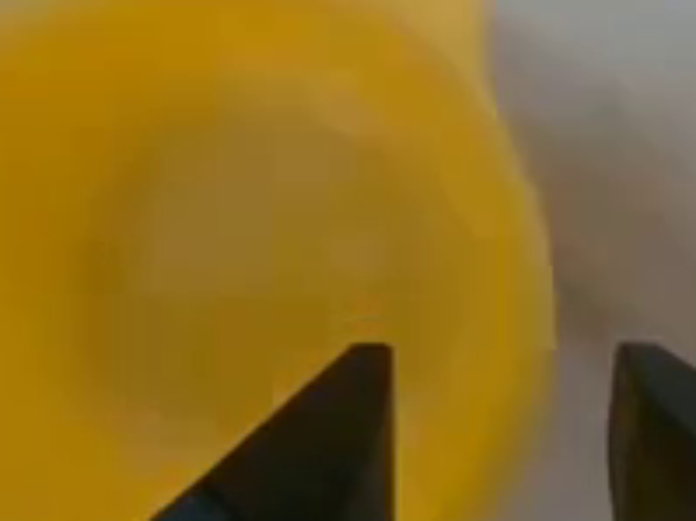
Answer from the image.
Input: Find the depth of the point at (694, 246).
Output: 13.5 centimeters.
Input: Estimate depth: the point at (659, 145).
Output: 13.5 centimeters.
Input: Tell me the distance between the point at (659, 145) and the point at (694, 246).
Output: 1.3 centimeters.
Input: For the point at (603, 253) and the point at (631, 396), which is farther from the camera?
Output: The point at (603, 253).
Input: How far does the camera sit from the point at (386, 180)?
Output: 12.5 centimeters.
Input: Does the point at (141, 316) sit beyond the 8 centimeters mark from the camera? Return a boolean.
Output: True
